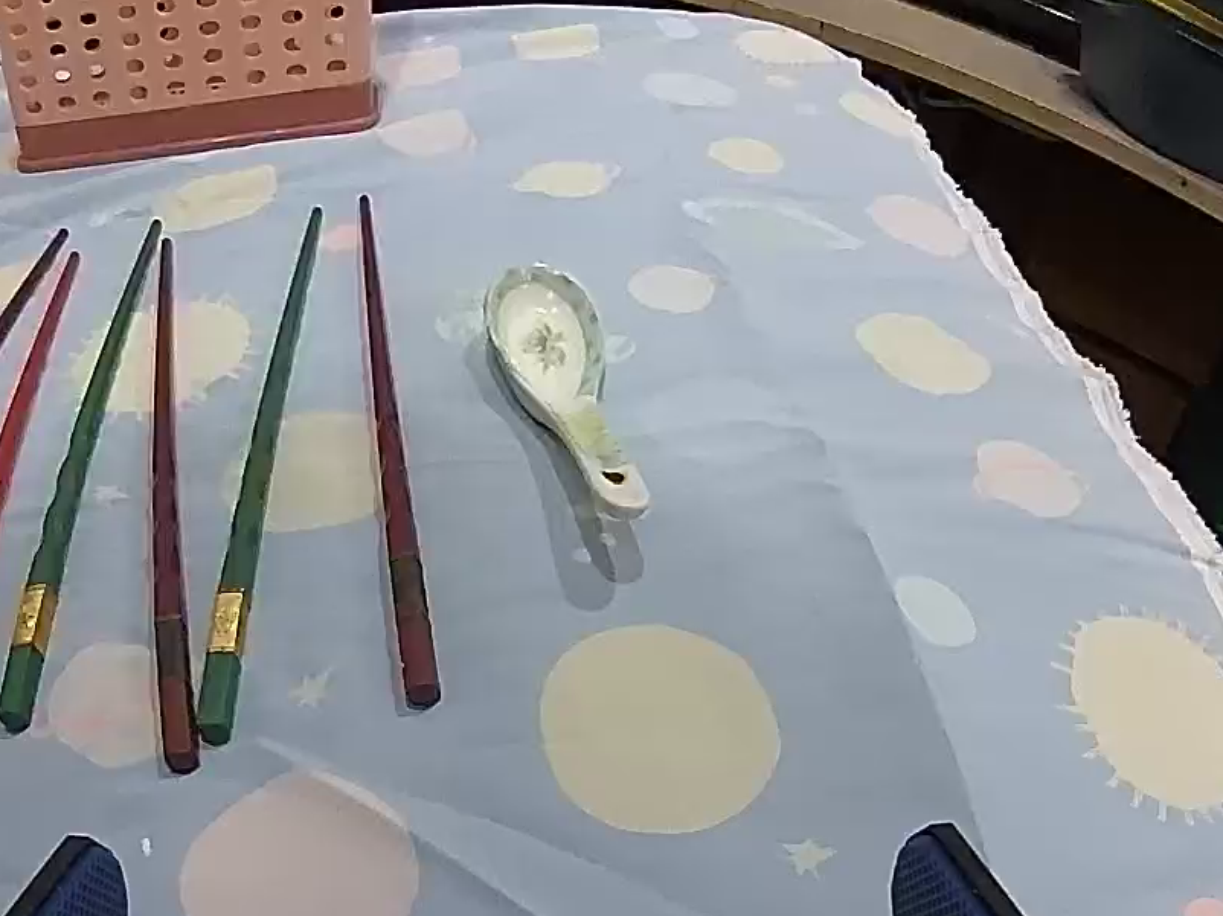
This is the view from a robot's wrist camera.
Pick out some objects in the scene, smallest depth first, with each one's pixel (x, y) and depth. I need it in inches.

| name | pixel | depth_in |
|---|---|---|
| green chopstick | [217, 698] | 8.0 |
| red chopstick | [420, 678] | 8.2 |
| red chopstick | [170, 621] | 8.6 |
| white ceramic spoon | [545, 334] | 11.4 |

